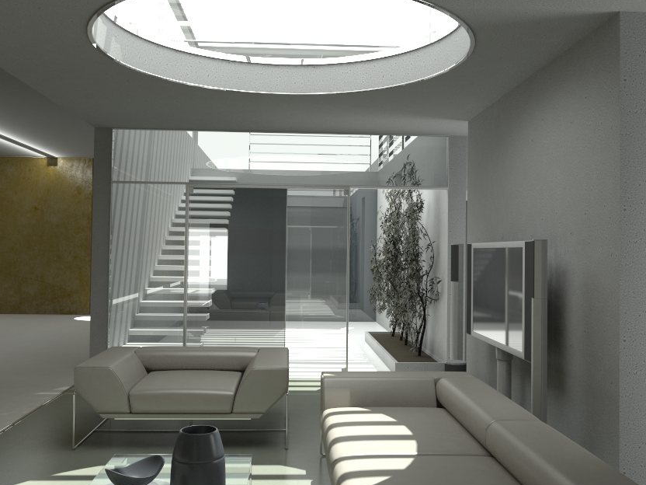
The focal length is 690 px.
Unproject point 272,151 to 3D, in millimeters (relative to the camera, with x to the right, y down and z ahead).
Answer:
(-561, -1006, 7581)

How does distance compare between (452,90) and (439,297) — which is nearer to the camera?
(452,90)

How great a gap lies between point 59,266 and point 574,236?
12.4 metres

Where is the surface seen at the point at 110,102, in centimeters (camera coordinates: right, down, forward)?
(-191, -126, 618)

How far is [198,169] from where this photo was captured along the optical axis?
24.7 ft

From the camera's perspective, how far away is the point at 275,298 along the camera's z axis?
7.52 m

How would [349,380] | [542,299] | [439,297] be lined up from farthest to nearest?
1. [439,297]
2. [349,380]
3. [542,299]

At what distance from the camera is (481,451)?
11.1ft

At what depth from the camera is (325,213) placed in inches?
298

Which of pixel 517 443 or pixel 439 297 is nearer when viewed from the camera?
pixel 517 443

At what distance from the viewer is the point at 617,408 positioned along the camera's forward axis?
3.70 meters

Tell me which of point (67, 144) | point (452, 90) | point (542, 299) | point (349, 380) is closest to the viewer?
point (542, 299)

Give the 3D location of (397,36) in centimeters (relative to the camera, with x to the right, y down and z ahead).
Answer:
(55, -152, 505)

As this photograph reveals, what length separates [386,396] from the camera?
14.4 feet

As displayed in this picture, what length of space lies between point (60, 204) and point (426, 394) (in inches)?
470

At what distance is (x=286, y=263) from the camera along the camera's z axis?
24.7ft

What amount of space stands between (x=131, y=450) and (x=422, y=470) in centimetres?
250

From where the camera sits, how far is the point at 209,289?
749 cm

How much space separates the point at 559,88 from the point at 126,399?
3.60 metres

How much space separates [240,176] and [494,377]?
345 cm

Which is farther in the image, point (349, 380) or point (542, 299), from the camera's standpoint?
point (349, 380)

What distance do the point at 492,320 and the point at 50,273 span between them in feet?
38.1

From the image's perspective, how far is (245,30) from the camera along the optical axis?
16.3 feet
